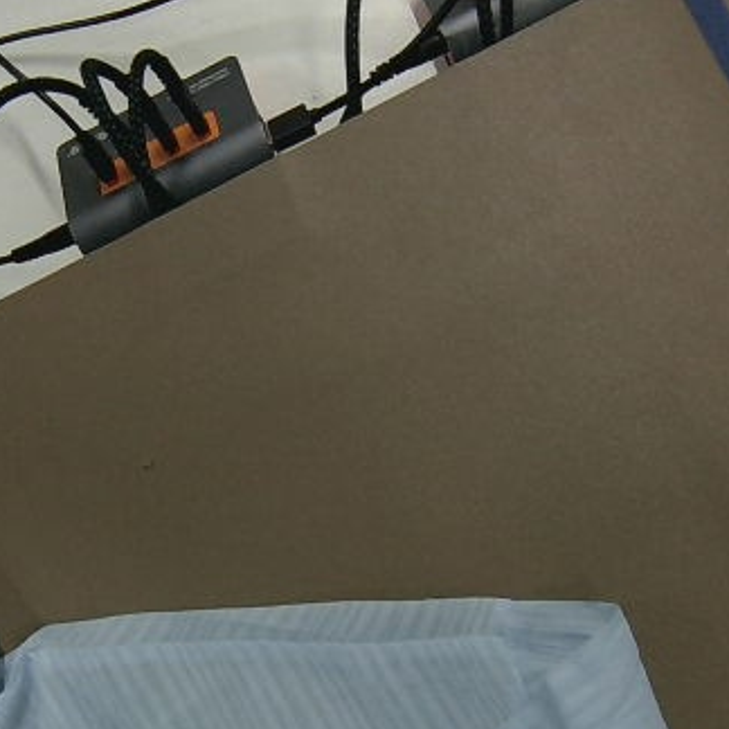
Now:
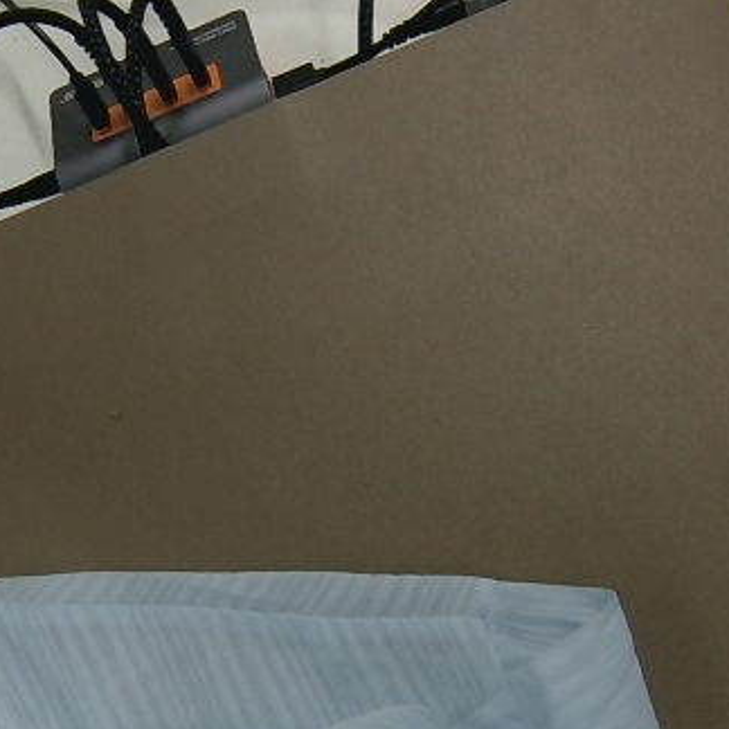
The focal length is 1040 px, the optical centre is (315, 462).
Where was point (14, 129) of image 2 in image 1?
[24, 183]
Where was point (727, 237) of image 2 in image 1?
[705, 263]
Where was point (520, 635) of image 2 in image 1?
[537, 649]
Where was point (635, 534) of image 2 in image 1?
[637, 548]
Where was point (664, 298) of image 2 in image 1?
[650, 324]
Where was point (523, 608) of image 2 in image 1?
[537, 624]
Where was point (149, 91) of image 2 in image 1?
[151, 141]
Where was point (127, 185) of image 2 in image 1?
[140, 247]
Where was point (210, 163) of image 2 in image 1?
[216, 221]
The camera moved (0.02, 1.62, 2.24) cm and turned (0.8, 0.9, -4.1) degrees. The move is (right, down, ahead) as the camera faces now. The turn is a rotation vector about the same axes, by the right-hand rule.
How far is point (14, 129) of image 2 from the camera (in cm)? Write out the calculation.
In image 1: (24, 183)
Lens distortion: small
With the camera's turn undone = (24, 183) rotated by (-0.8, -0.9, 4.1) degrees = (28, 177)
Disparity in y = 177 - 129 = 48 px
Pixels from centre = 177 - 462 = -285 px
Depth = (focal length · move down - pixels from centre · move ahead) / disparity = (1040 · 1.62 - (-285) · 2.24) / 48 = (1684.8 - (-638.4)) / 48 = 2323.2 / 48 = 48.4 cm
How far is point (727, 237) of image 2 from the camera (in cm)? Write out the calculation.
In image 1: (705, 263)
Lens distortion: small
With the camera's turn undone = (705, 263) rotated by (-0.8, -0.9, 4.1) degrees = (698, 307)
Disparity in y = 307 - 237 = 70 px
Pixels from centre = 307 - 462 = -155 px
Depth = (focal length · move down - pixels from centre · move ahead) / disparity = (1040 · 1.62 - (-155) · 2.24) / 70 = (1684.8 - (-347.2)) / 70 = 2032 / 70 = 29.0 cm
